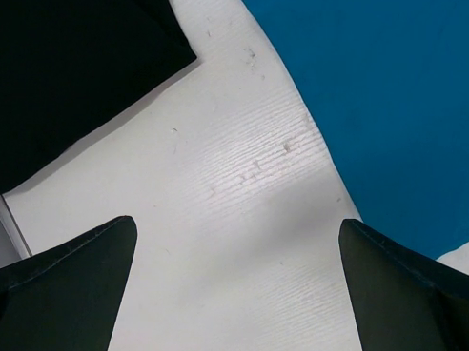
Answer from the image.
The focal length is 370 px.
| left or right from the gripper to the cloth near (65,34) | Left. |
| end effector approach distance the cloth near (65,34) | 0.204 m. |
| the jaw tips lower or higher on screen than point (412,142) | Lower. |
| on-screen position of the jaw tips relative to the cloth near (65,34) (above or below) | Below. |
